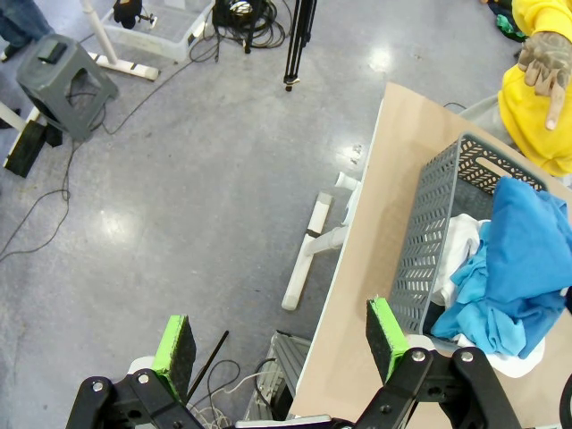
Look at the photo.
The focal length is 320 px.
Input: Does the basket located at x=429, y=242 appear closer to the camera than the blue garment located at x=518, y=259 in this picture?
(A) Yes
(B) No
Output: (B) No
Input: Next, the distance between the basket located at x=429, y=242 and the blue garment located at x=518, y=259.
(A) 4.1 cm
(B) 12.6 cm
(C) 7.2 cm
Output: (B) 12.6 cm
Input: What's the extra depth of the spot at pixel x=78, y=130 beyond the spot at pixel x=364, y=182?
(A) 42.4 cm
(B) 71.0 cm
(C) 25.4 cm
Output: (B) 71.0 cm
